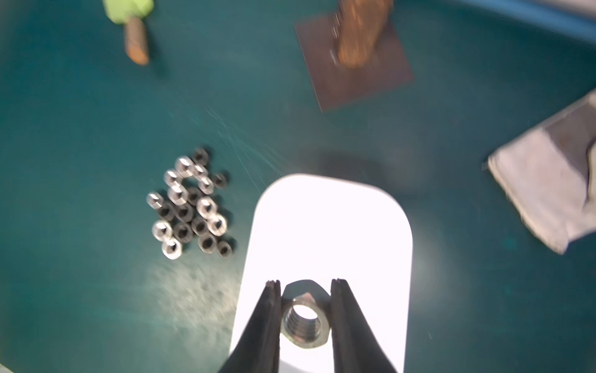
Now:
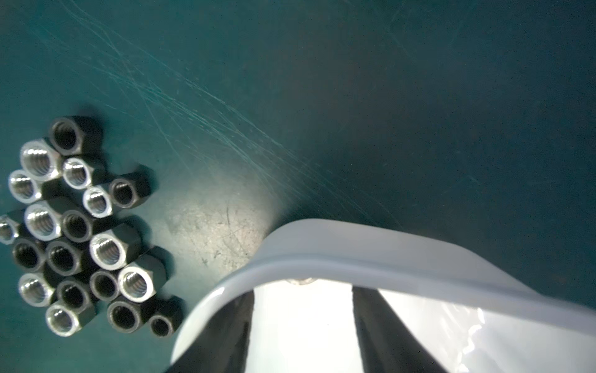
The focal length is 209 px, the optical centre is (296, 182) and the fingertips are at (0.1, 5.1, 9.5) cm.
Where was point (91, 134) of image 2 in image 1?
[209, 156]
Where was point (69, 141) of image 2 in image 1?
[200, 157]
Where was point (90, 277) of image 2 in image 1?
[194, 224]
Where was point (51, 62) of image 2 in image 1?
[196, 129]
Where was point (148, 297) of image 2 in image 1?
[223, 233]
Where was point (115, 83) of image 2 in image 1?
[222, 138]
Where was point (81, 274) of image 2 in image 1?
[190, 222]
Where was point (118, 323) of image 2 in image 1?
[205, 246]
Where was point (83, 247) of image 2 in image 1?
[195, 208]
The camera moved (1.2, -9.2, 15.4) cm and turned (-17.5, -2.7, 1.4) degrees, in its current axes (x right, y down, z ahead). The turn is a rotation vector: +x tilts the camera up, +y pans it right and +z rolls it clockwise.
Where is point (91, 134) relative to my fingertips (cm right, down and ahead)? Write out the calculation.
Match in image 1: (209, 156)
Lens distortion: small
With the camera's turn undone = (209, 156) rotated by (17.5, 2.7, -1.4) degrees = (212, 90)
Disparity in x = 212 - 91 = 121 px
Pixels from centre = 212 - 296 = -84 px
Depth = (focal length · move right - pixels from centre · move ahead) / disparity = (209 · 1.2 - (-84) · 15.4) / 121 = (250.8 - (-1293.6)) / 121 = 1544.4 / 121 = 12.8 cm
Right of the camera ≈ -12.6 cm
Down from the camera ≈ -2.7 cm
Offset = (right, down, depth) - fingertips = (-12.6, -2.7, 12.8) - (0.1, 5.1, 9.5) = (-12.7, -7.8, 3.3) cm
Between the fingers? no
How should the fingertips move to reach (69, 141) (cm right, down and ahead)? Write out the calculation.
Match in image 1: (200, 157)
Lens distortion: small
With the camera's turn undone = (200, 157) rotated by (17.5, 2.7, -1.4) degrees = (203, 91)
Disparity in x = 203 - 69 = 134 px
Pixels from centre = 203 - 296 = -93 px
Depth = (focal length · move right - pixels from centre · move ahead) / disparity = (209 · 1.2 - (-93) · 15.4) / 134 = (250.8 - (-1432.2)) / 134 = 1683 / 134 = 12.6 cm
Right of the camera ≈ -13.7 cm
Down from the camera ≈ -2.3 cm
Offset = (right, down, depth) - fingertips = (-13.7, -2.3, 12.6) - (0.1, 5.1, 9.5) = (-13.8, -7.4, 3.1) cm
Between the fingers? no
